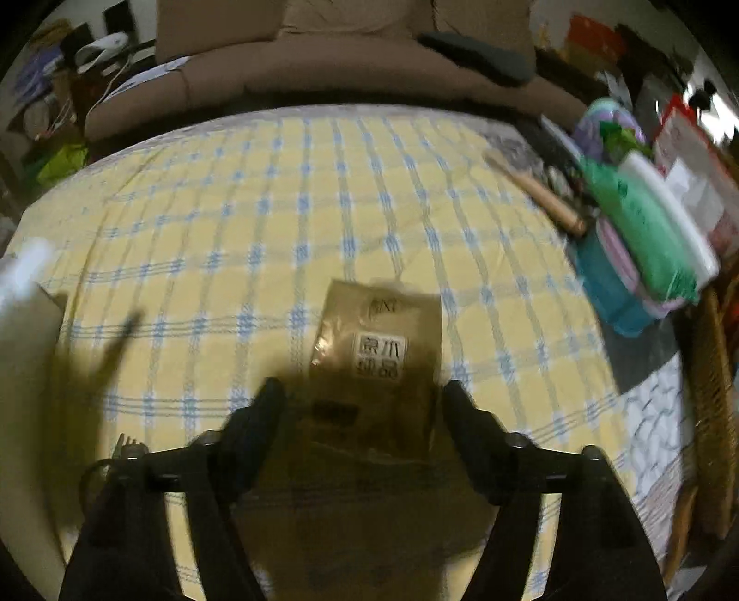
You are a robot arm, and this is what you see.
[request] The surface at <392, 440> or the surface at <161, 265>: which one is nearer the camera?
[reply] surface at <392, 440>
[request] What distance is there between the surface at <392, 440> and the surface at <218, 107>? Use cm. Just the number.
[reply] 84.3
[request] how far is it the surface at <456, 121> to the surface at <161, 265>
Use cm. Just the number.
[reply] 34.4
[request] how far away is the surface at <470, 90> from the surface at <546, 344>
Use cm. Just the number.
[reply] 80.9
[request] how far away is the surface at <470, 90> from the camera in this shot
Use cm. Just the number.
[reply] 59.7
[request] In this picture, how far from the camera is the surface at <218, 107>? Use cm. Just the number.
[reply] 55.1
